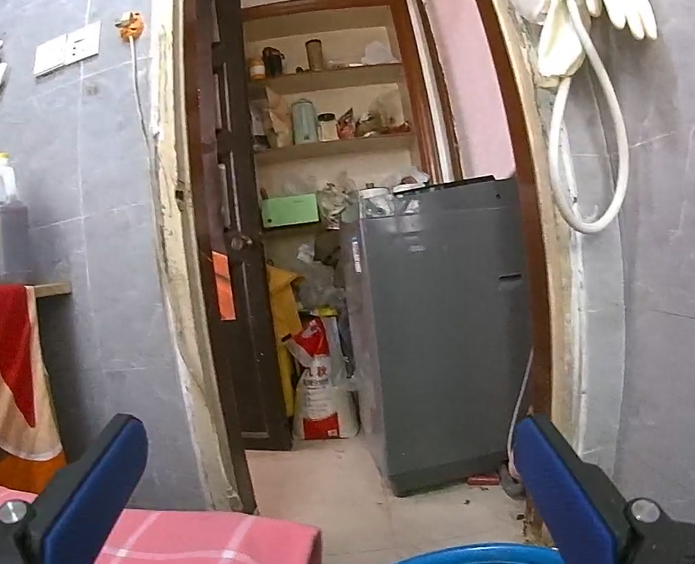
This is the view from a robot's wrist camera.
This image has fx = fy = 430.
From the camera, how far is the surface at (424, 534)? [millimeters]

approximately 926 mm

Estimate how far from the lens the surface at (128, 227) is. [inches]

approximately 26.9 in

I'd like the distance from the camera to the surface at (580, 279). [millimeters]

approximately 713 mm

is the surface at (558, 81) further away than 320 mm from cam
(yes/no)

yes

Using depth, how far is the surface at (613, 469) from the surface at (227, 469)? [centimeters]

approximately 80.9 cm

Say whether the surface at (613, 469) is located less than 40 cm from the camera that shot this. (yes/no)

no

